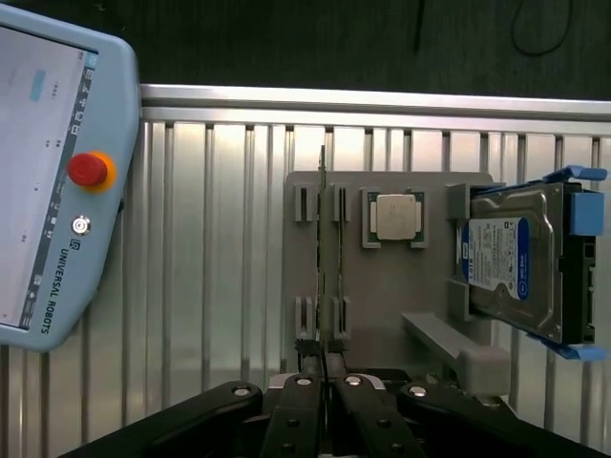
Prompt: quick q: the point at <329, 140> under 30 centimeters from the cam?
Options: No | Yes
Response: No

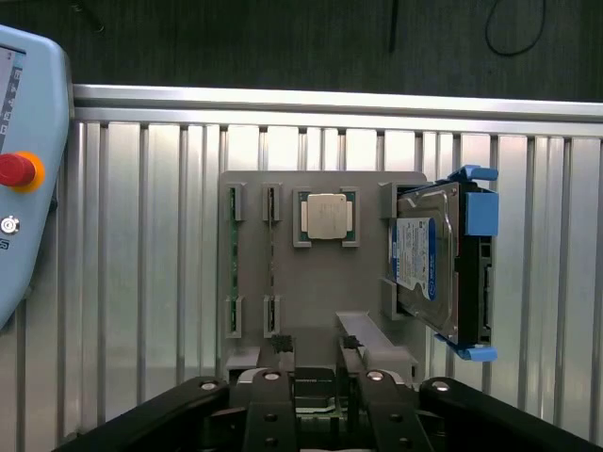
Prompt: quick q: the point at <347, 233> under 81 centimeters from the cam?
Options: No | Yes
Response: Yes

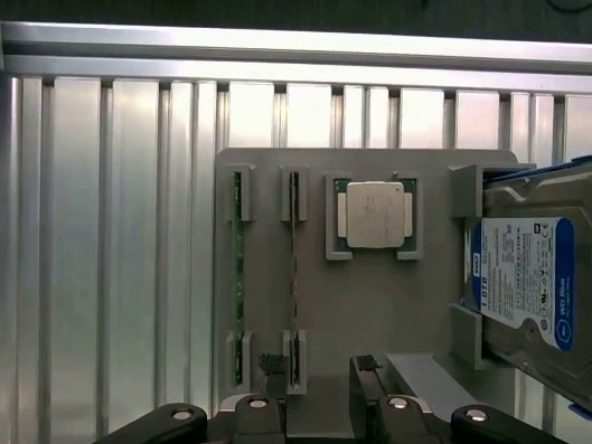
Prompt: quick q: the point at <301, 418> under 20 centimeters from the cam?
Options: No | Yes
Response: No

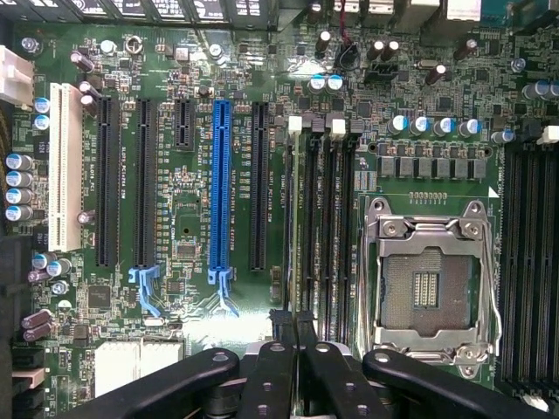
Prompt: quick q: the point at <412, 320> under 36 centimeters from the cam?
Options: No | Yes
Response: Yes

